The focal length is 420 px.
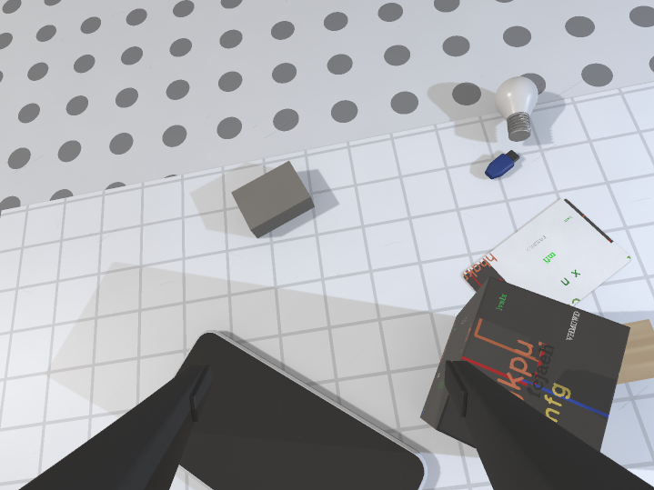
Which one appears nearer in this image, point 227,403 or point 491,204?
point 227,403

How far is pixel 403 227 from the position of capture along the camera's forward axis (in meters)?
0.283

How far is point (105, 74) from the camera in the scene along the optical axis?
371 mm

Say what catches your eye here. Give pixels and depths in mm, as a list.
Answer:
- block [273, 199]: 285 mm
- card [553, 256]: 261 mm
- box [534, 359]: 158 mm
- phone [285, 432]: 243 mm
- bulb [517, 105]: 276 mm
- plug [501, 165]: 280 mm

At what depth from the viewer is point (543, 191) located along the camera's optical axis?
0.910ft

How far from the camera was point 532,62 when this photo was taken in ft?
1.027

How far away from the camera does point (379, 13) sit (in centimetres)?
35.0

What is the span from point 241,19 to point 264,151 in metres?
0.139

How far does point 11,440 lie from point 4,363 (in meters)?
0.052

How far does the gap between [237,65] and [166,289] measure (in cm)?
19.5

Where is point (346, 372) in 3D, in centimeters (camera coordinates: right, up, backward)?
(1.2, -7.8, -25.7)

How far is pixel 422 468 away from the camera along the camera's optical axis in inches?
8.92

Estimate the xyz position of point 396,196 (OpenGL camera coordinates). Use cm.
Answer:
(4.8, 3.3, -29.1)

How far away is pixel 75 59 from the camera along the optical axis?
383mm

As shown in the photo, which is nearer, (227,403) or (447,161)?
(227,403)

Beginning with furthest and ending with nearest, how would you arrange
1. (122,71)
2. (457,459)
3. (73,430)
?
(122,71), (73,430), (457,459)

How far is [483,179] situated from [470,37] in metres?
0.125

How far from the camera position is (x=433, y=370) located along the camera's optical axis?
250mm
